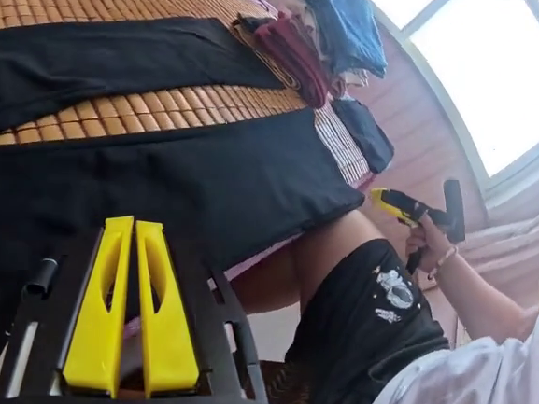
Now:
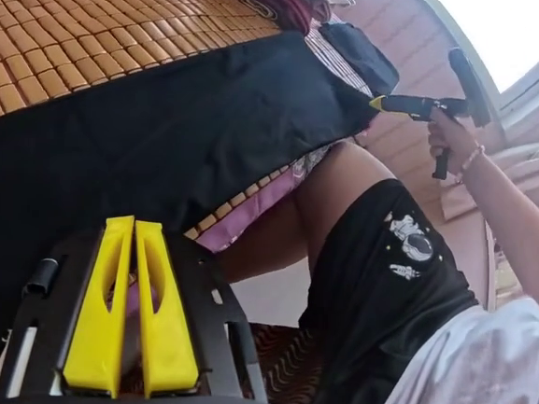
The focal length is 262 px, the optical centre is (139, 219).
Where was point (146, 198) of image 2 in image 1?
[193, 223]
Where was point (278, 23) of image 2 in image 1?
[299, 93]
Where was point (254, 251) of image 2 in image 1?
[248, 293]
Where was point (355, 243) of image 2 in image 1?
[345, 290]
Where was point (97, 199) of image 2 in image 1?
[154, 215]
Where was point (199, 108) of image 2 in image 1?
[236, 157]
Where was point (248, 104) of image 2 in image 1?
[271, 161]
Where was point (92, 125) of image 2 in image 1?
[153, 151]
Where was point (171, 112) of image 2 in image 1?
[215, 155]
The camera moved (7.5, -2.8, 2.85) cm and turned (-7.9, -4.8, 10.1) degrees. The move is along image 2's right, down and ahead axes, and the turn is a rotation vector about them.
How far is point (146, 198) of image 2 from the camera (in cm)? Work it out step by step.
Match in image 1: (193, 223)
Lens distortion: small
With the camera's turn undone = (193, 223) rotated by (7.9, 4.8, -10.1) degrees = (214, 175)
Parallax in x = 214 - 146 = 68 px
Pixels from centre = 214 - 139 = 75 px
Depth = (focal length * move right - pixels from centre * move ahead) / parallax = (262 * 7.5 - 75 * 2.85) / 68 = (1965 - 213.75) / 68 = 1751.25 / 68 = 25.8 cm
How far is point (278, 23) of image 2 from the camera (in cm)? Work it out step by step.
Match in image 1: (299, 93)
Lens distortion: too large to triangulate
Estimated depth: about 46.5 cm
